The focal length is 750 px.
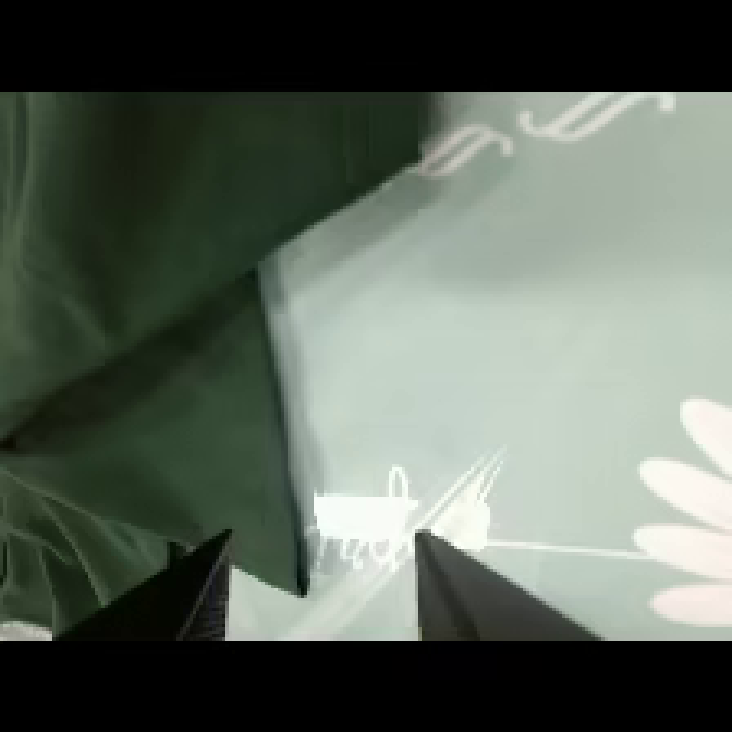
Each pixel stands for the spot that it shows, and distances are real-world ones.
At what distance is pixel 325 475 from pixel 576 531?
94 mm

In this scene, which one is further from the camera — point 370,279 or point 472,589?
point 370,279

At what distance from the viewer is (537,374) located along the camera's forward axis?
21.0 centimetres

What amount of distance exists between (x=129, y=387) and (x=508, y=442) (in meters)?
0.160

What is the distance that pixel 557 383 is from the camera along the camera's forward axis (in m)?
0.207

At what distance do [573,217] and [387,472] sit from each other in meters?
0.111

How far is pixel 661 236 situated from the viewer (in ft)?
0.572

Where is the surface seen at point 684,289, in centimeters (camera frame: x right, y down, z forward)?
(8.6, -2.8, 17.7)

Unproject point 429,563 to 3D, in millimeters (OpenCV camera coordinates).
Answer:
(27, 37, 178)

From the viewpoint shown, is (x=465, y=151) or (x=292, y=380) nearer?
(x=465, y=151)

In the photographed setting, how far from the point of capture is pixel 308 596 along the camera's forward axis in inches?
12.84

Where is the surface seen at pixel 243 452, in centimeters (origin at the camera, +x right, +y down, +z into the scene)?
(-3.0, 1.8, 29.7)

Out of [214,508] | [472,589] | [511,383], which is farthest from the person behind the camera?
[214,508]

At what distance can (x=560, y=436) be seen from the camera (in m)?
0.215

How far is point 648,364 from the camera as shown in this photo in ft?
0.623

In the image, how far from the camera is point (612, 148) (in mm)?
171

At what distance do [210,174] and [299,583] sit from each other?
17.6 cm

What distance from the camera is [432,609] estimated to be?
7.02 inches

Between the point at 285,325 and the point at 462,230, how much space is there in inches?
3.02

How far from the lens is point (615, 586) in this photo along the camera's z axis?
0.229m

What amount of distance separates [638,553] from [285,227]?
14.3 centimetres

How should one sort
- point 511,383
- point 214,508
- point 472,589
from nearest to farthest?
point 472,589 < point 511,383 < point 214,508
